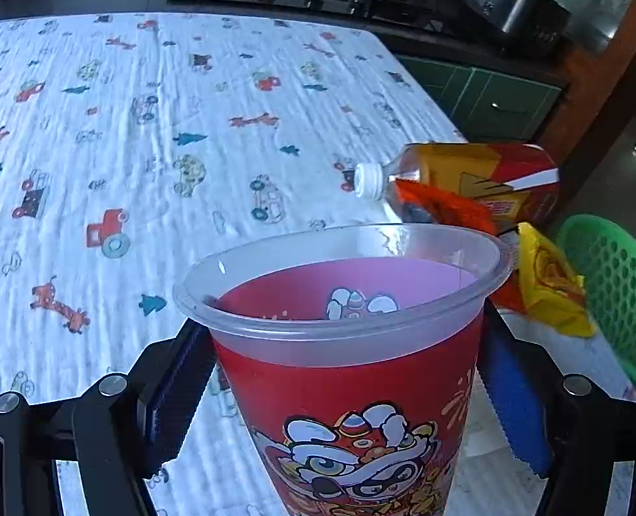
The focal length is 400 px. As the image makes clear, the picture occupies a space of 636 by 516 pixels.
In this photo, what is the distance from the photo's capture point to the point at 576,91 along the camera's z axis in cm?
97.6

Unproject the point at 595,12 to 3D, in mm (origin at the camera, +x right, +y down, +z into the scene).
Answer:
(865, -737, 857)

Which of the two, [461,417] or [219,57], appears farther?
[219,57]

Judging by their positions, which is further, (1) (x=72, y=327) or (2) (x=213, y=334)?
(1) (x=72, y=327)

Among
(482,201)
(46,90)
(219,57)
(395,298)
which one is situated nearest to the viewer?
(395,298)

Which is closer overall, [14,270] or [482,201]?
[14,270]

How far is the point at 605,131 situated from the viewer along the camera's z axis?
40.23 inches

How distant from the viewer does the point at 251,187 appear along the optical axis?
1.096ft

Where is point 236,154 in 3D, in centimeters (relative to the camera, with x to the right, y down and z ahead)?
(-7.5, -9.3, 35.5)

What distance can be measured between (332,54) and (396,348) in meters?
0.559

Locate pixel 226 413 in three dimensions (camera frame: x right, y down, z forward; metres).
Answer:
(-0.054, 0.092, 0.220)

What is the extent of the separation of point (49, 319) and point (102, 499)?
8.60 inches

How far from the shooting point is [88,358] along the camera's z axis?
214 mm

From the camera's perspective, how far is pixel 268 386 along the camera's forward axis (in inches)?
3.44

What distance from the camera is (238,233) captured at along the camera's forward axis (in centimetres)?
30.1

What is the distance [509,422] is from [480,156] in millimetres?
274

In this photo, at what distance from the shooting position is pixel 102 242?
10.41 inches

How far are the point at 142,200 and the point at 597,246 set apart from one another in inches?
23.73

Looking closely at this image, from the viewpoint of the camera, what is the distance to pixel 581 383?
7.2 centimetres

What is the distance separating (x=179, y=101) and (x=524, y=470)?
45.4 cm

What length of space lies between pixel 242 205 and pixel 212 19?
0.402 m

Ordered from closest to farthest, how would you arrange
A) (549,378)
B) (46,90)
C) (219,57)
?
1. (549,378)
2. (46,90)
3. (219,57)

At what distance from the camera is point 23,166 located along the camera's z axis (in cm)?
27.9
